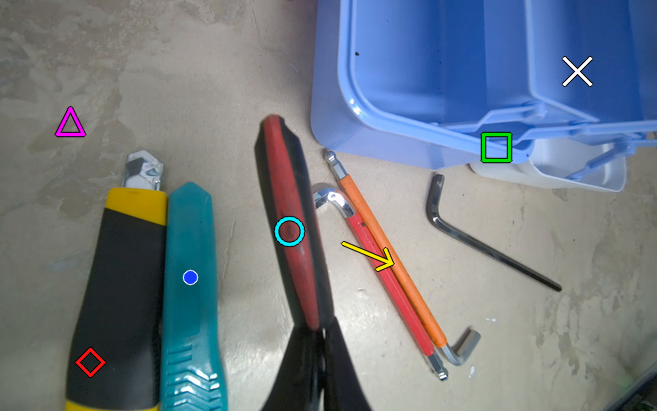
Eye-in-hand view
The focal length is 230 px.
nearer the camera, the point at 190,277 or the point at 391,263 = The point at 190,277.
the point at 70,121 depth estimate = 13.3 centimetres.
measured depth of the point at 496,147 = 14.4 centimetres.
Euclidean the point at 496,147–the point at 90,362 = 25.0 centimetres.
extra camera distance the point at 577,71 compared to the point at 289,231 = 9.6 centimetres.
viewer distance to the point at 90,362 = 11.3 centimetres.
